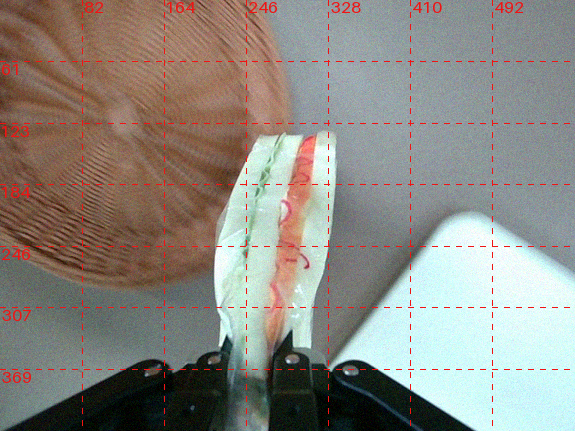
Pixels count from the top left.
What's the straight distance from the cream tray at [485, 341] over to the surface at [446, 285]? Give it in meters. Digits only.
0.081
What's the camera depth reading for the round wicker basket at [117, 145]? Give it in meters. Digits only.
0.315
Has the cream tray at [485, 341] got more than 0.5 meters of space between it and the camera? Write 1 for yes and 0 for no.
0
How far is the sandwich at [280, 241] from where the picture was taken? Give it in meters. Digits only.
0.139
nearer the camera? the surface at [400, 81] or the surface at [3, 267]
surface at [400, 81]
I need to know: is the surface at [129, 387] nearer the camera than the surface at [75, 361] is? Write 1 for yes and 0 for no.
1
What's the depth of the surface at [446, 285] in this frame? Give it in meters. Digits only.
0.351
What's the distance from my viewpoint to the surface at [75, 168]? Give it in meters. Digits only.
0.323
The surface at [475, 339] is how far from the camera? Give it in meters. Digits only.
0.367
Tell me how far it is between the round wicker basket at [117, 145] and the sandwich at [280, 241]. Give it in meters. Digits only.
0.245
